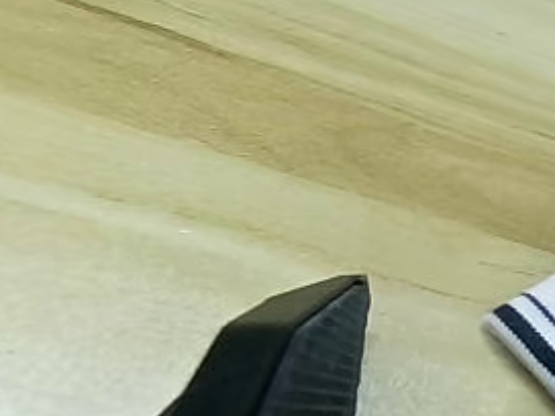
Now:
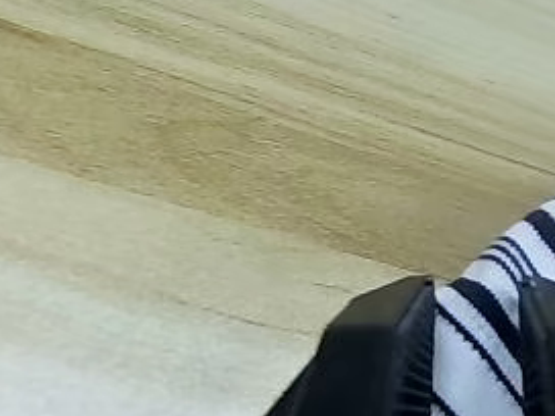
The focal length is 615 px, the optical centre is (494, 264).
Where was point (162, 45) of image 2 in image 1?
[322, 62]
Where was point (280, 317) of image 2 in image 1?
[459, 288]
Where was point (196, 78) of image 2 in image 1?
[355, 90]
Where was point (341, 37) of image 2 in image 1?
[460, 52]
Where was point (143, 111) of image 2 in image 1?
[321, 118]
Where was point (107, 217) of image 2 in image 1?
[313, 206]
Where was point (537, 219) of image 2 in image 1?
out of view
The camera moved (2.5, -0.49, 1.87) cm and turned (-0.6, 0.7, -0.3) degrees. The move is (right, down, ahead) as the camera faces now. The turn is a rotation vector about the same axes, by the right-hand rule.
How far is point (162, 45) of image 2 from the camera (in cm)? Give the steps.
Same point in image 1: (322, 62)
Lens distortion: small
Corrected for the turn = (322, 62) rotated by (0.6, -0.7, 0.3) degrees = (314, 53)
Disparity in x = 314 - 162 = 152 px
Pixels from centre = 314 - 494 = -180 px
Depth = (focal length * move right - pixels from centre * move ahead) / disparity = (615 * 2.5 - (-180) * 1.87) / 152 = (1537.5 - (-336.6)) / 152 = 1874.1 / 152 = 12.3 cm
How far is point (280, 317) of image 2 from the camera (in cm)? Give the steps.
Same point in image 1: (459, 288)
Lens distortion: small
Corrected for the turn = (459, 288) rotated by (0.6, -0.7, 0.3) degrees = (451, 281)
Disparity in x = 451 - 280 = 171 px
Pixels from centre = 451 - 494 = -43 px
Depth = (focal length * move right - pixels from centre * move ahead) / disparity = (615 * 2.5 - (-43) * 1.87) / 171 = (1537.5 - (-80.41)) / 171 = 1617.91 / 171 = 9.5 cm
